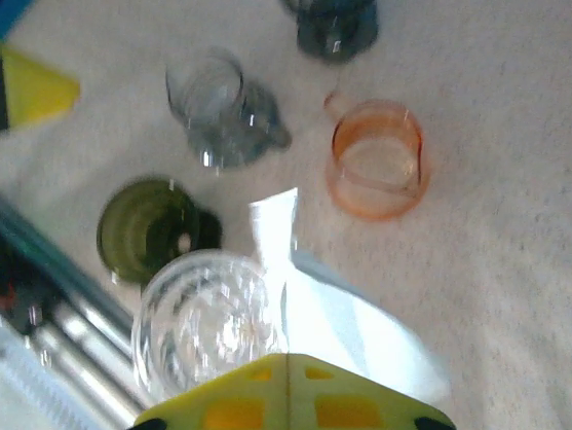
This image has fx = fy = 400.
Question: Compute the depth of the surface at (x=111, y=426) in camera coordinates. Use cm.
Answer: 42.3

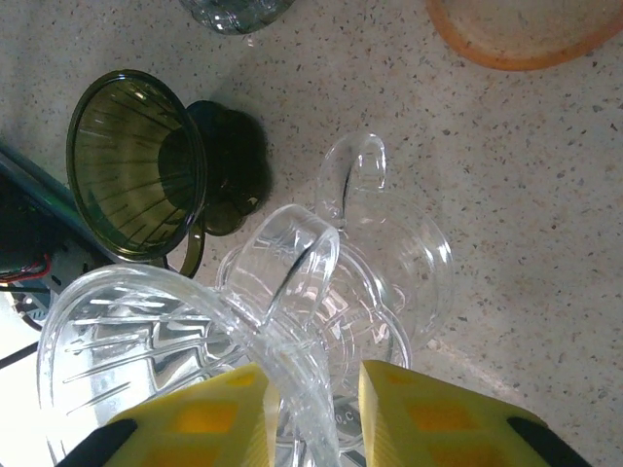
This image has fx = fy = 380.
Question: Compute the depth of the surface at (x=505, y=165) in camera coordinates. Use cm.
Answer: 20.7

